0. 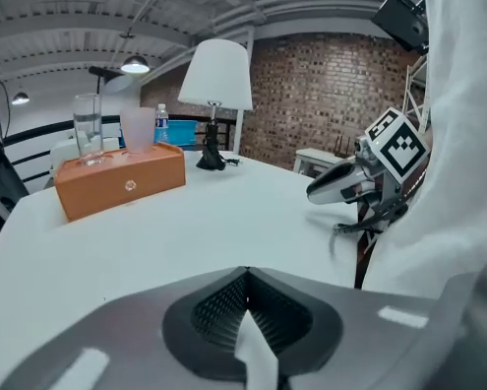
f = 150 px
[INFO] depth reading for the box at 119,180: 21.0 centimeters
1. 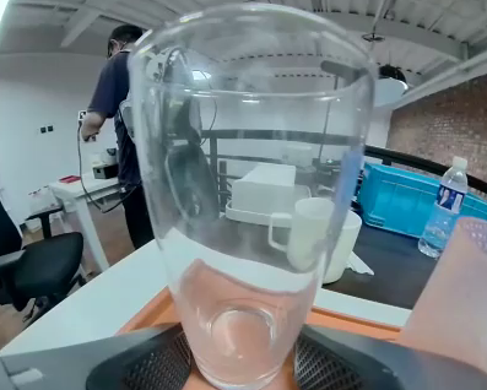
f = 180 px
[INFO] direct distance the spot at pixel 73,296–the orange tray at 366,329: 33.8 centimeters
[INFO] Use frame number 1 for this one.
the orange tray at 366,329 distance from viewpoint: 9.2 centimeters
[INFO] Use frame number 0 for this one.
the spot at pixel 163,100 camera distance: 358.8 centimeters
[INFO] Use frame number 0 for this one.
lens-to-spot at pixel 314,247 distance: 19.2 centimeters
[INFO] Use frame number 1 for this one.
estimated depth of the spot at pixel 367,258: 29.9 centimeters
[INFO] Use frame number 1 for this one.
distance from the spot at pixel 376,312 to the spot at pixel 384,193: 33.1 centimeters
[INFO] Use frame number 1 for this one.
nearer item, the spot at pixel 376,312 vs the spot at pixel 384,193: the spot at pixel 376,312
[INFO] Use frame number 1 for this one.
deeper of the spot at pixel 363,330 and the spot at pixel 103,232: the spot at pixel 103,232
